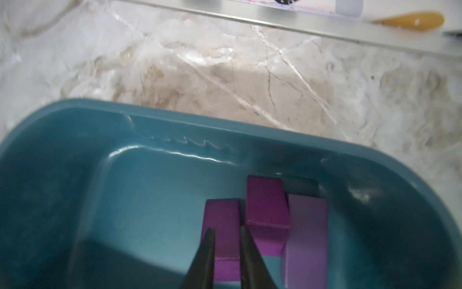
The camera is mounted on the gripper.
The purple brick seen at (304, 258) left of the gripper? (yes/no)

no

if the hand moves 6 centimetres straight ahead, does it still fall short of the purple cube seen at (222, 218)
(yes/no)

no

